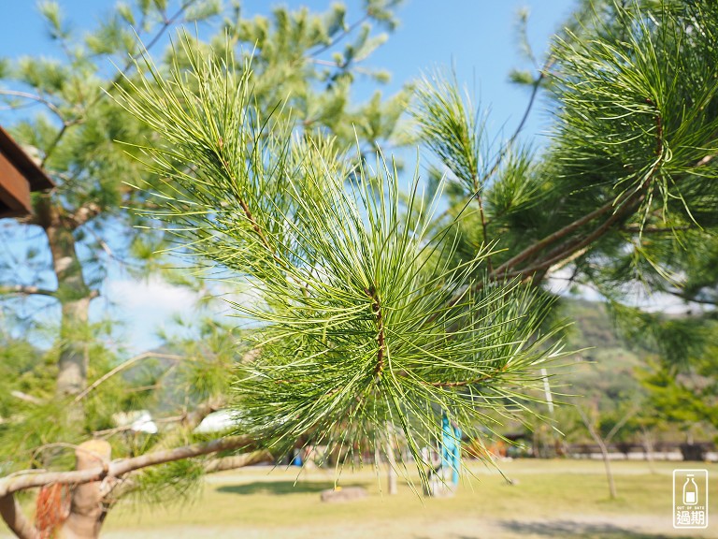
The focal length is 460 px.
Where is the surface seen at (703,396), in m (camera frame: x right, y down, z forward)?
(4.38, 1.61, 5.89)

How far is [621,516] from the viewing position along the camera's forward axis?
15.8 feet

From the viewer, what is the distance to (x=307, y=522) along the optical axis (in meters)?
5.16

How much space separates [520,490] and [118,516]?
24.0 ft

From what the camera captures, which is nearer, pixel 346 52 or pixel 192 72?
pixel 192 72

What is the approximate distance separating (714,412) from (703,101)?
659 cm

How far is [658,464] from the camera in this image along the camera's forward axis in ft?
35.7

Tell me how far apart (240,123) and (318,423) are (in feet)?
1.12

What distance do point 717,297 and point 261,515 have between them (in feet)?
18.3

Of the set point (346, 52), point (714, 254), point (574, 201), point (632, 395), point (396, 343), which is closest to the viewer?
point (396, 343)

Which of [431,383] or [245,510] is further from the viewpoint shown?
[245,510]

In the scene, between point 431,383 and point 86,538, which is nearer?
point 431,383

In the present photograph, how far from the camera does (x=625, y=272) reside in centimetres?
112

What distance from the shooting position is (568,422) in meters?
15.1

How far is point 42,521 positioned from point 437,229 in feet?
3.33

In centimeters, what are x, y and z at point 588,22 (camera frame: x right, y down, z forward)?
(48, -52, 98)

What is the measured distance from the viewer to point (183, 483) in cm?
100

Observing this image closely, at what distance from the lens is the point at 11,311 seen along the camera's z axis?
7.76 ft

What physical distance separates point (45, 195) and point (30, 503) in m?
1.33

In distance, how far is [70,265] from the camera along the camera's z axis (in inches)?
99.3

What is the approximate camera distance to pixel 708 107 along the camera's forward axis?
621 mm

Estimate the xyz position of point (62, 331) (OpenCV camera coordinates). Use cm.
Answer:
(-99, 21, 155)

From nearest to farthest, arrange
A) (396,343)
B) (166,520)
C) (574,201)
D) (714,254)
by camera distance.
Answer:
1. (396,343)
2. (574,201)
3. (714,254)
4. (166,520)
